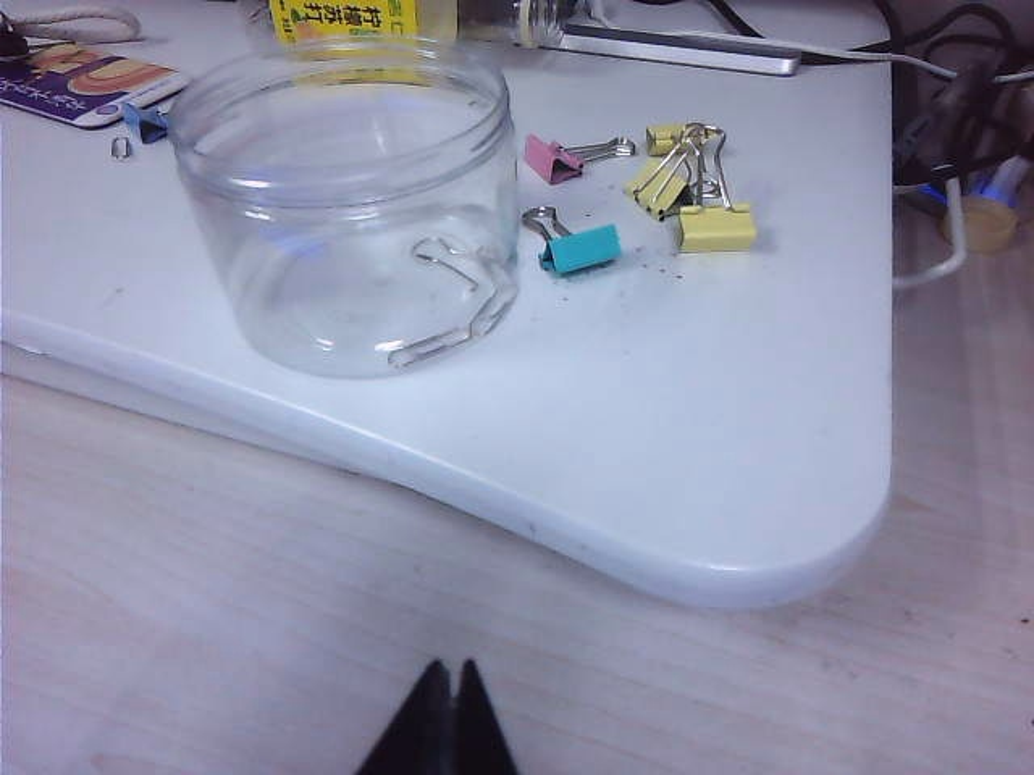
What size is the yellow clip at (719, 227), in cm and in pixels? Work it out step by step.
True span ≈ 2.7 cm
Opposite edges: (680, 229), (754, 226)
Apparent span = √((754 − 680)² + (229 − 226)²) = 74 px
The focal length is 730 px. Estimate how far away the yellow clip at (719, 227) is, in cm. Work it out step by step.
Depth = focal length × true span ÷ apparent span = 730 × 2.7 ÷ 74 = 26.6 cm
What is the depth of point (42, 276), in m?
0.263
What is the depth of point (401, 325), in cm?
23.8
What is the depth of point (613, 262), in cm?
26.5
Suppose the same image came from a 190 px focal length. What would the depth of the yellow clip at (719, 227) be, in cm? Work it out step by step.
Depth = focal length × true span ÷ apparent span = 190 × 2.7 ÷ 74 = 6.9 cm
